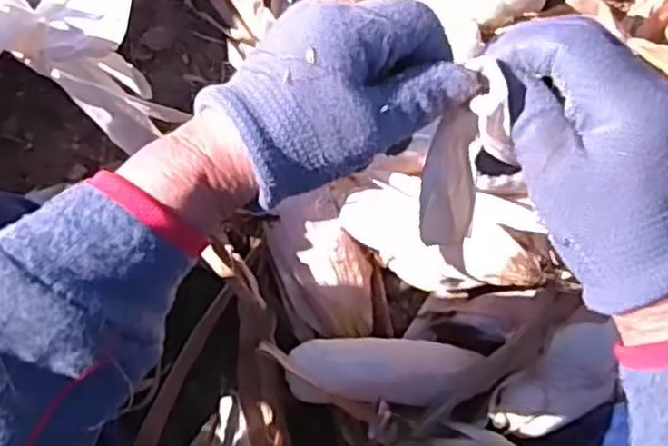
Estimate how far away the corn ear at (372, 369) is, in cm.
69.3
